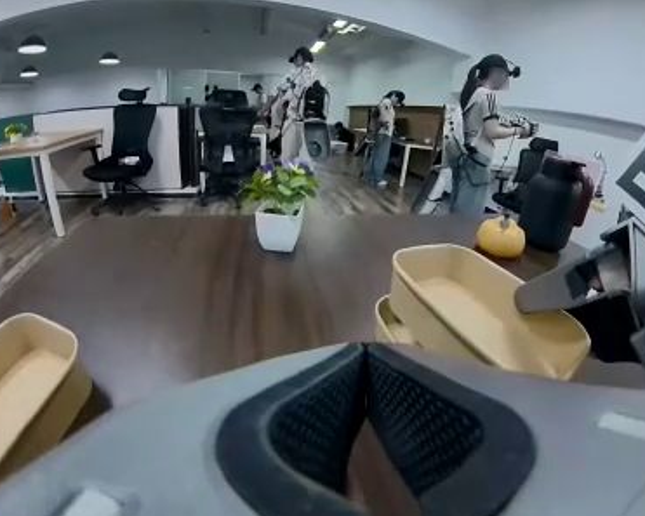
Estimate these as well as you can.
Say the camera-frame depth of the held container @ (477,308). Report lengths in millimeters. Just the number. 244
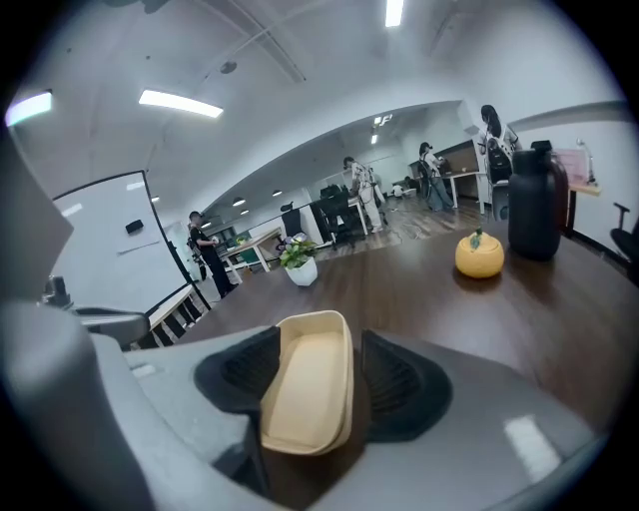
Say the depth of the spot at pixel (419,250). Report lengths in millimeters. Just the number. 380
